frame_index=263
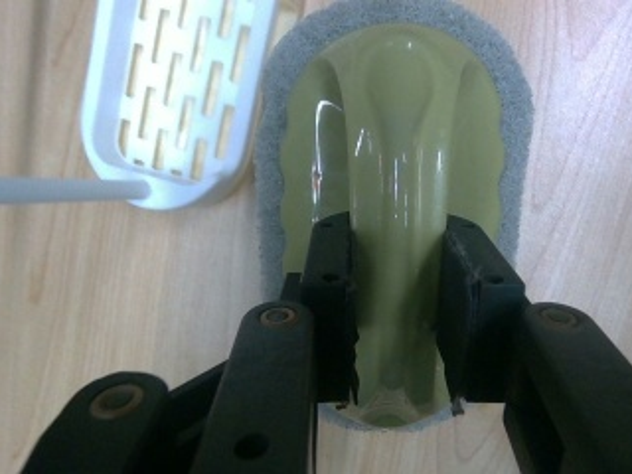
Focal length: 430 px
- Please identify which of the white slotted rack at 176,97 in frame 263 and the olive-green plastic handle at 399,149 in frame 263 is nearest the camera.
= olive-green plastic handle
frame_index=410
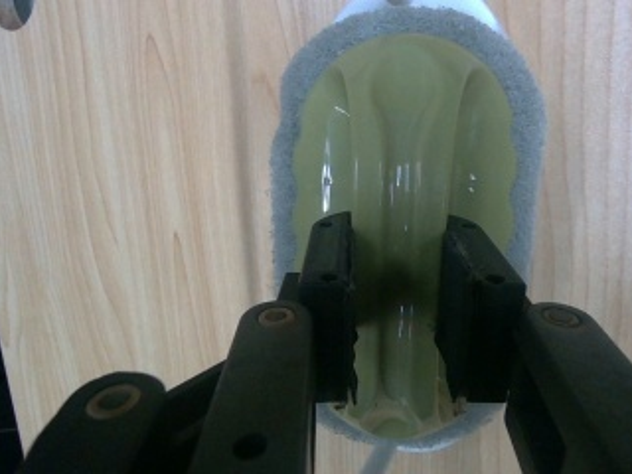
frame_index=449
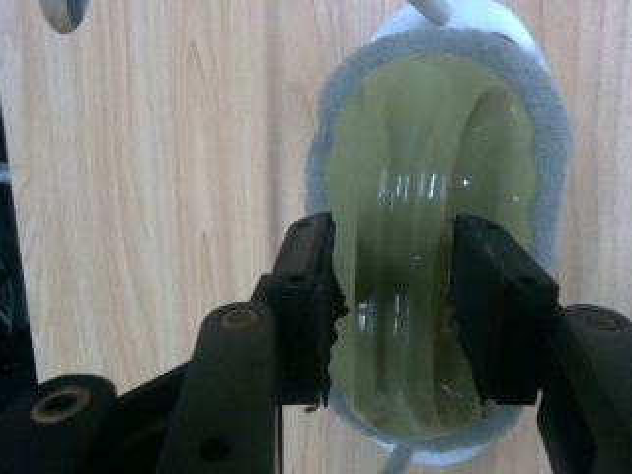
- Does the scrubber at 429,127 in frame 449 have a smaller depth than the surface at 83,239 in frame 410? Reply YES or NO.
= YES
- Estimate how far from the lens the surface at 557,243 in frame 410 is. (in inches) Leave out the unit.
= 5.8
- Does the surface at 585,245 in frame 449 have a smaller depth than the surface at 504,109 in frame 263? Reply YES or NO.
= NO
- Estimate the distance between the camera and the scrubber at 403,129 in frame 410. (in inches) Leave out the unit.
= 3.6
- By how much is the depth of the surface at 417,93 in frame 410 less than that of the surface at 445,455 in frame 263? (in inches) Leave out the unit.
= 3.9
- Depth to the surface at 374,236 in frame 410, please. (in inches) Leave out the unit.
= 3.8
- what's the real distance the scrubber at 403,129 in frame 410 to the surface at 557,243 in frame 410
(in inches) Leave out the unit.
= 3.6
